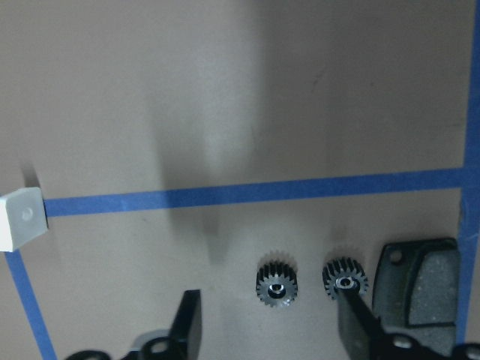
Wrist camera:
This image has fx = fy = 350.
Q: How much does the wrist need to advance for the fingertips to be even with the gear at pixel (277, 286) in centimeters? Answer in JSON.
A: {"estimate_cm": 2.4}
Q: What left-right shift would put the TCP in line with the gear at pixel (277, 286) in centimeters? Answer in JSON. Positive means left.
A: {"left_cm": -0.6}
